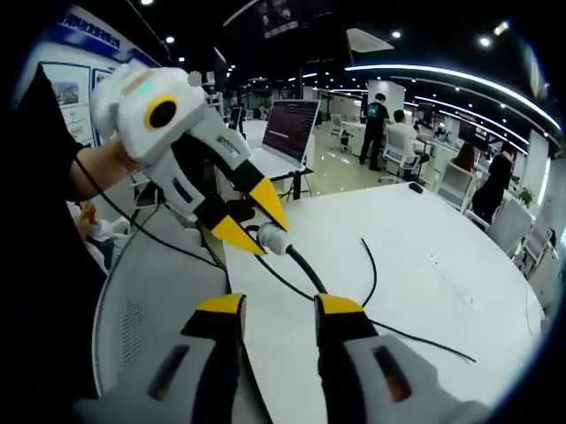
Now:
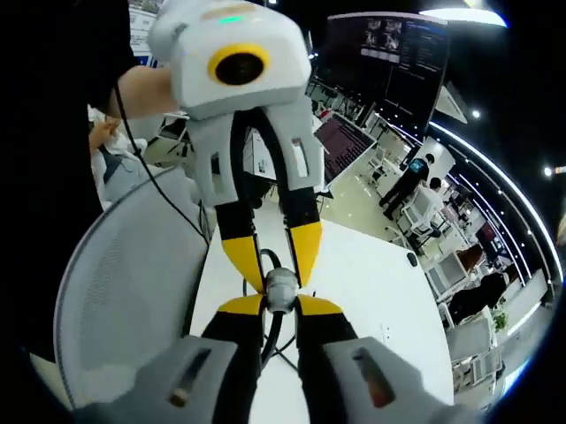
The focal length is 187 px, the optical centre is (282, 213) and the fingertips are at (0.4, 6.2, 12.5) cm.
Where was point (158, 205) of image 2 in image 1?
[157, 250]
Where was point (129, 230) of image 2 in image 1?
[140, 285]
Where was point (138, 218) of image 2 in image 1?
[143, 269]
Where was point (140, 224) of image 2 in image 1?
[147, 274]
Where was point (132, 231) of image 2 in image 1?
[143, 285]
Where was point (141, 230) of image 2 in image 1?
[151, 279]
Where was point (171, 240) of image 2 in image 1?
[186, 278]
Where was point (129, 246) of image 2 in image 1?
[146, 298]
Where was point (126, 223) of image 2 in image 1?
[133, 280]
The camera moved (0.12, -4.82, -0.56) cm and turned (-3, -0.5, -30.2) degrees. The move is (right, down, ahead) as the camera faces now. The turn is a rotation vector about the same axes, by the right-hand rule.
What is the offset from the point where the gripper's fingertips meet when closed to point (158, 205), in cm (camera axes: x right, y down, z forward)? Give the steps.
Same point in image 1: (157, 250)
Lens distortion: too large to triangulate
Depth by eye ≈ 24.9 cm
Right of the camera ≈ -19.6 cm
Down from the camera ≈ -1.2 cm
Offset = (right, down, depth) - fingertips = (-19.6, -1.2, 24.9) - (0.4, 6.2, 12.5) = (-20.0, -7.4, 12.4) cm
Would closing now pinch that exact spot? no
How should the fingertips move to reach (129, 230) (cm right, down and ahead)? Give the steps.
Same point in image 1: (140, 285)
Lens distortion: too large to triangulate
Depth by eye ≈ 19.4 cm
Right of the camera ≈ -21.2 cm
Down from the camera ≈ 2.4 cm
Offset = (right, down, depth) - fingertips = (-21.2, 2.4, 19.4) - (0.4, 6.2, 12.5) = (-21.6, -3.8, 6.9) cm
Would closing now pinch that exact spot? no
